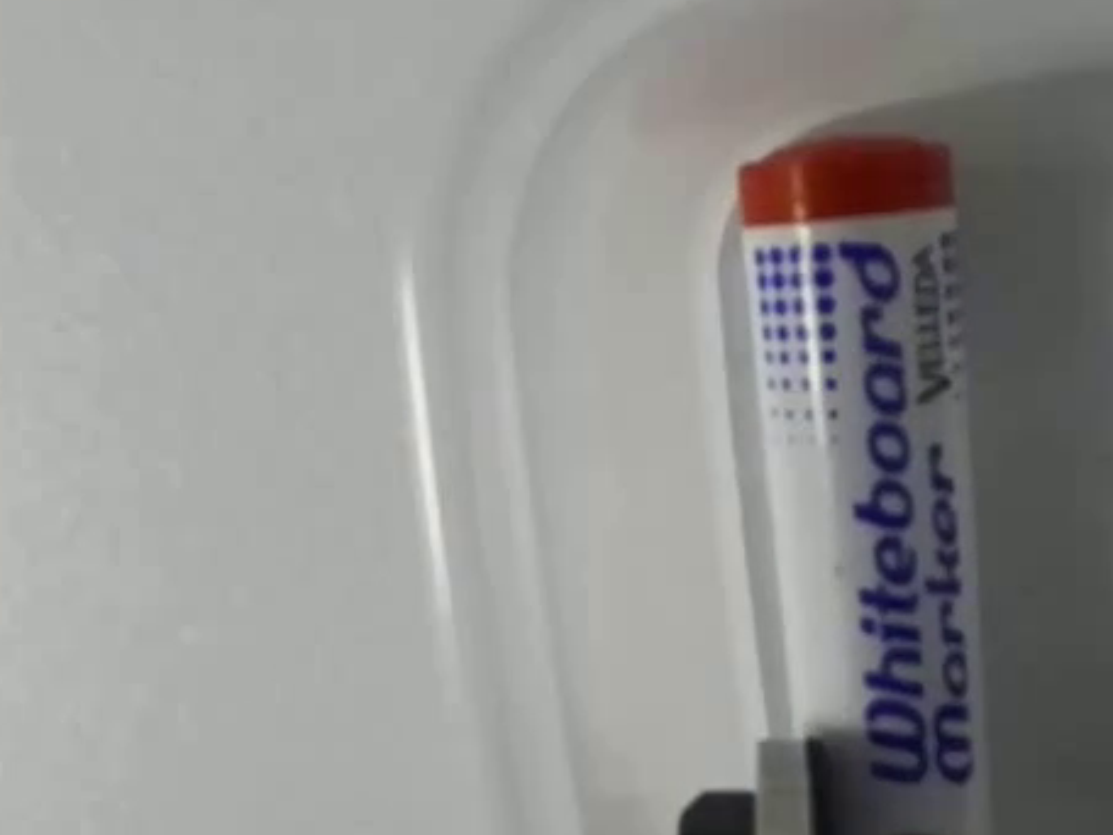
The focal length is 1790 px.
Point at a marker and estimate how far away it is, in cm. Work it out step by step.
Pixel: (843, 196)
Edge pixels: (782, 610), (975, 597)
Size in the image = √((975 - 782)² + (610 - 597)²) = 193 px
Real size ≈ 1.8 cm
Depth = focal length · real size / size in the image = 1790 · 1.8 / 193 = 16.7 cm
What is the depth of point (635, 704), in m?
0.189
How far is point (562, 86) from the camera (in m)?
0.175
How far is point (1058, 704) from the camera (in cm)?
18.7
